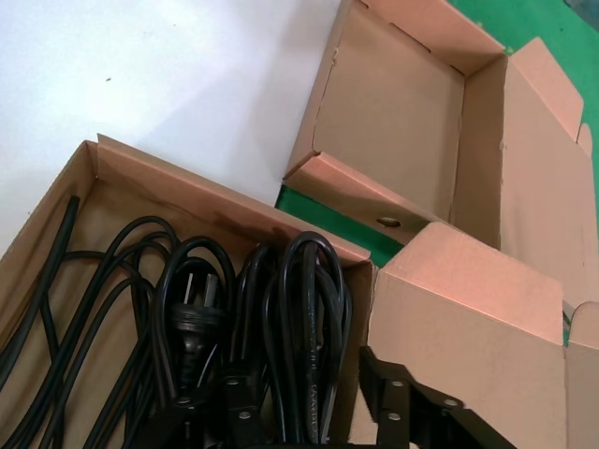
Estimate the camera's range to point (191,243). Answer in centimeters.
Depth: 22.0 cm.
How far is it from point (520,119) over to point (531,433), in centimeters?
roughly 30.0 cm
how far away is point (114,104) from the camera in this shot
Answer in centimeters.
25.6 cm, roughly.
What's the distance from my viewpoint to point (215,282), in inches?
Close to 8.5 in.
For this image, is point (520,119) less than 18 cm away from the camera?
No.
